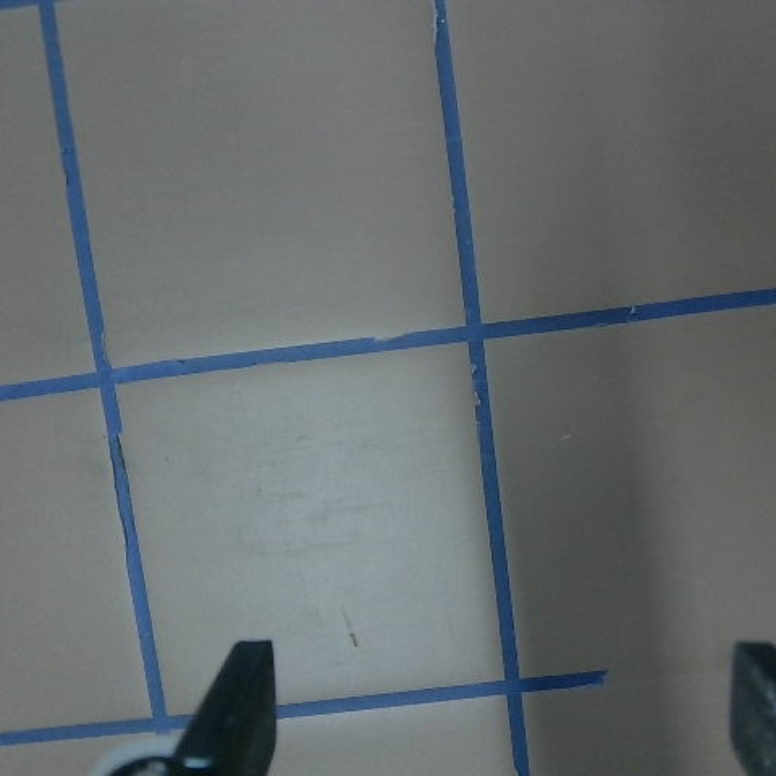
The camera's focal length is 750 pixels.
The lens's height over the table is 19.1 in.
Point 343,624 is 0.0 in above the table.
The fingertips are 13.0 in off the table.
